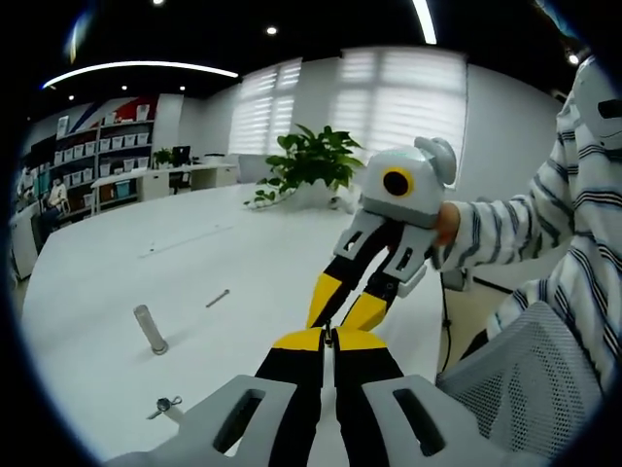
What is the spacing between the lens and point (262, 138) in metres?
3.14

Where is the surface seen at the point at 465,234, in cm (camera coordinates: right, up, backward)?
(16.5, 0.4, -20.3)

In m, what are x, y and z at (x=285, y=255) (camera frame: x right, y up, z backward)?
(-0.088, -0.038, -0.453)

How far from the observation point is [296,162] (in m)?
0.80

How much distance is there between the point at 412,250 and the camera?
0.17 m

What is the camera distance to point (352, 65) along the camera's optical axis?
206.4 centimetres

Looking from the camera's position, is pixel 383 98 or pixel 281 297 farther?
pixel 383 98

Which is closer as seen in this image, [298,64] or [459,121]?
[459,121]

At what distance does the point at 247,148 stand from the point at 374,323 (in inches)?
156.72

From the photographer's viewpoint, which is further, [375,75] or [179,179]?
[179,179]

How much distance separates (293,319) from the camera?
277mm

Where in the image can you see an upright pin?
(149, 330)

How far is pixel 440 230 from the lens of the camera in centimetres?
19.3

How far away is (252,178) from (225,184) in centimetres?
191.4

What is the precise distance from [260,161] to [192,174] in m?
2.63

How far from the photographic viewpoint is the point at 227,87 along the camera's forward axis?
3385 mm

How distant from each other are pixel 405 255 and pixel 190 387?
0.845 feet

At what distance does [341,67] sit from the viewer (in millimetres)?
2143
